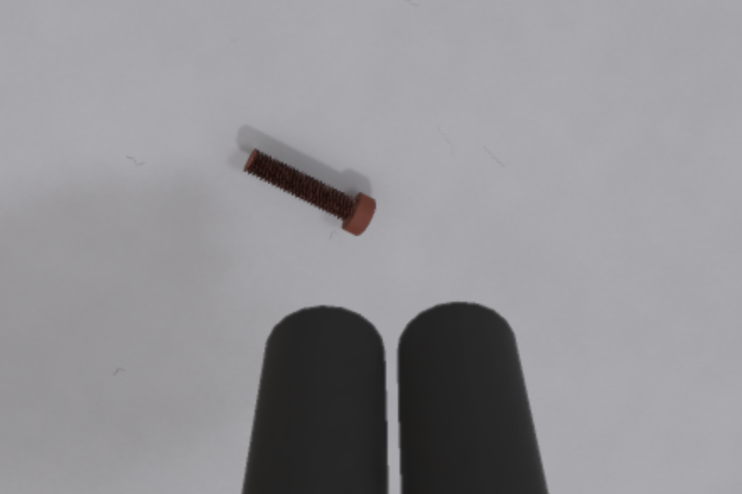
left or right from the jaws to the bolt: Left
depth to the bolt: 141 millimeters
